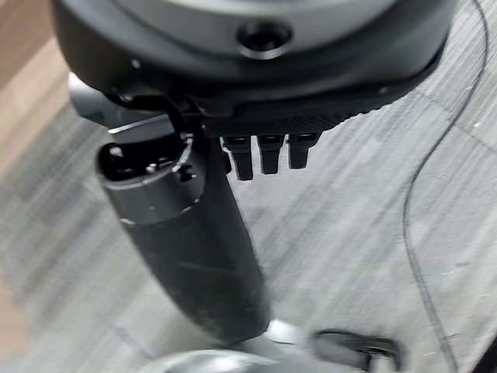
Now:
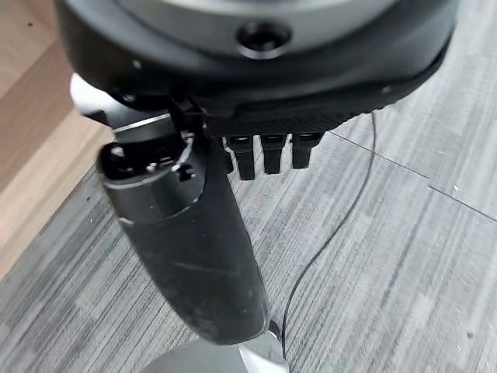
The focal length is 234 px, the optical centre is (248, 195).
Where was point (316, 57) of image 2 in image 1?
on the gripper
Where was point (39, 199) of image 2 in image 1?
[56, 81]
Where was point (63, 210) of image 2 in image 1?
hidden
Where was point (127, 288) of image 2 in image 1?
hidden
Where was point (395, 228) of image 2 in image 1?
[402, 157]
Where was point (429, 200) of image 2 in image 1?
[444, 133]
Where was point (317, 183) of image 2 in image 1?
hidden
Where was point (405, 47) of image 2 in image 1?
on the gripper
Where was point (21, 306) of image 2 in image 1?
[35, 182]
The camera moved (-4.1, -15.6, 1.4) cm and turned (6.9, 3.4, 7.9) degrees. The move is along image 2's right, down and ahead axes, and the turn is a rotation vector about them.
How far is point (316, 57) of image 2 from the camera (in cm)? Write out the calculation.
Same point in image 1: it moves with the camera, so can't triangulate
Depth ≈ 4.9 cm
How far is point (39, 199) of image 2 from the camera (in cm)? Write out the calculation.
Same point in image 1: (56, 81)
Lens distortion: small
With the camera's turn undone = (56, 81) rotated by (-6.9, -3.4, -7.9) degrees = (29, 137)
Parallax in y = 137 − 199 = -62 px
Pixels from centre = 137 − 195 = -58 px
Depth = (focal length × move down − pixels from centre × move ahead) / parallax = (234 × (-15.6) − (-58) × 1.4) / (-62) = (-3650.4 − (-81.2)) / (-62) = -3569.2 / (-62) = 57.6 cm
